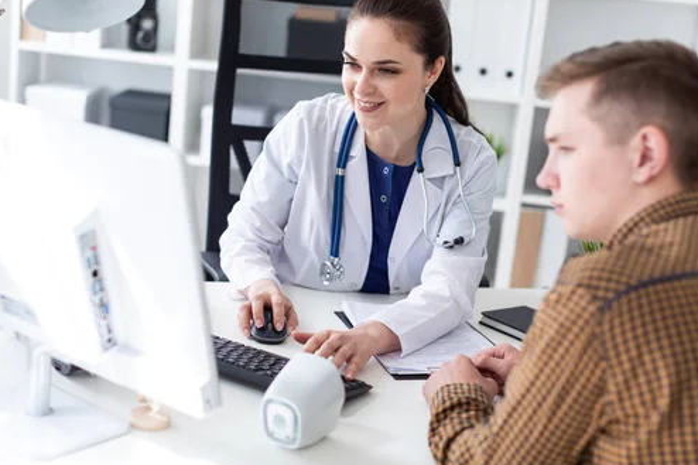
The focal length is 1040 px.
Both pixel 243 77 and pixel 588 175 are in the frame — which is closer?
pixel 588 175

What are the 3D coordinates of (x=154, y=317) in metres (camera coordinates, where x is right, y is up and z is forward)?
(-0.21, -0.09, 1.11)

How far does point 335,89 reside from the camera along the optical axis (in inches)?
97.2

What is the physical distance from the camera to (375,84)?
6.30 ft

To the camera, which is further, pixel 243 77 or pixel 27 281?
pixel 243 77

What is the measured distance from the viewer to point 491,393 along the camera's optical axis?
55.7 inches

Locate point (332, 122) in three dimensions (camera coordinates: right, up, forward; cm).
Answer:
(-3, 22, 205)

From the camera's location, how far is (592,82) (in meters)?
1.13

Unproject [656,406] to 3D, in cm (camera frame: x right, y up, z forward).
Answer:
(30, -17, 101)

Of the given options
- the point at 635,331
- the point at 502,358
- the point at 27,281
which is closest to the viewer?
the point at 635,331

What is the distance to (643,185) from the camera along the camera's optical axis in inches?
43.7

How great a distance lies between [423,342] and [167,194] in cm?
74

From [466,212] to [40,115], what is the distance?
1019 mm

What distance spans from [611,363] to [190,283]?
0.42 m

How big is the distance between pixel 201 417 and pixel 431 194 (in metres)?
0.96

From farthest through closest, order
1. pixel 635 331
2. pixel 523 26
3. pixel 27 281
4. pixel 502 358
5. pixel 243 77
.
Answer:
pixel 523 26
pixel 243 77
pixel 502 358
pixel 27 281
pixel 635 331

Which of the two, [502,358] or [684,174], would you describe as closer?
[684,174]

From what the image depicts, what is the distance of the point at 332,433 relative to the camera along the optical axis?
1309mm

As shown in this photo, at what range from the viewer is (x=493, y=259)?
3664 millimetres

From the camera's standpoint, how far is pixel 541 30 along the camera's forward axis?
11.0 feet

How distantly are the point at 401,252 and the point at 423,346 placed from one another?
354mm

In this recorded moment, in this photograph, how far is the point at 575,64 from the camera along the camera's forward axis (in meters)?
1.14

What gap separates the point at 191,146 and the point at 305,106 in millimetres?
1558
